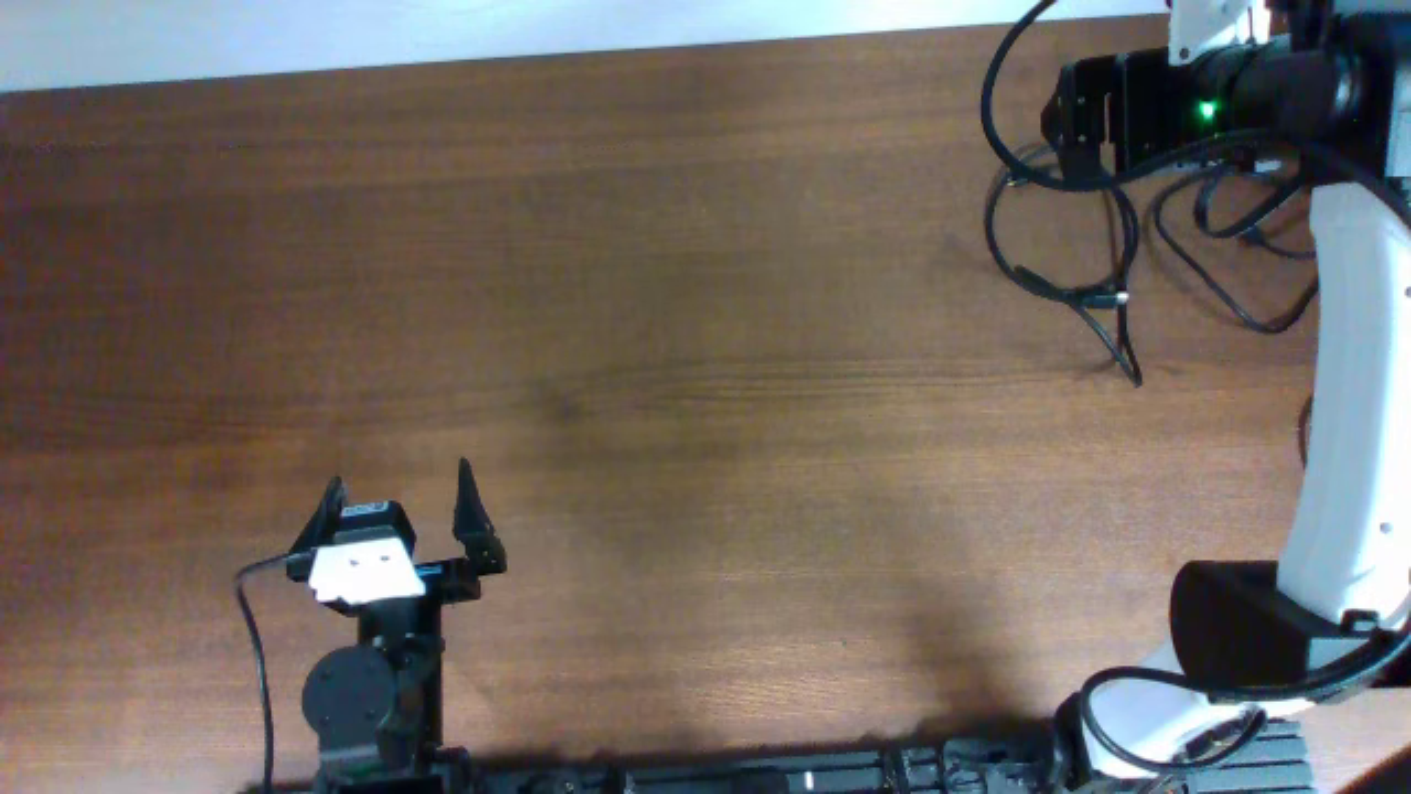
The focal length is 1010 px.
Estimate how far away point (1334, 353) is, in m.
0.420
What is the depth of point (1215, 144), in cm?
50.9
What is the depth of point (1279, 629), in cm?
42.2
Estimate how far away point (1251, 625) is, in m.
0.444
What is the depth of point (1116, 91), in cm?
54.2
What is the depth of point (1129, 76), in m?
0.538
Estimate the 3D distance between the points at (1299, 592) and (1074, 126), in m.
0.272
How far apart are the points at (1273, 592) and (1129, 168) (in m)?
0.232
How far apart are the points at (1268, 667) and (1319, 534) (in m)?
0.060
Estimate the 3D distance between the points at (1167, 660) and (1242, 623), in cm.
12.9
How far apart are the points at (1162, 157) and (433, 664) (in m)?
0.558
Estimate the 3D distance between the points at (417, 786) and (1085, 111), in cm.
57.9
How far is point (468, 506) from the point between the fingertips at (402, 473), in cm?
7.8
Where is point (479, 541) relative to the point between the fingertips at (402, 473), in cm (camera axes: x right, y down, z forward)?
7.0, 4.5, -5.0
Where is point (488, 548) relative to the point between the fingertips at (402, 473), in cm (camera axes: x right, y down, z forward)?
7.6, 5.0, -4.5
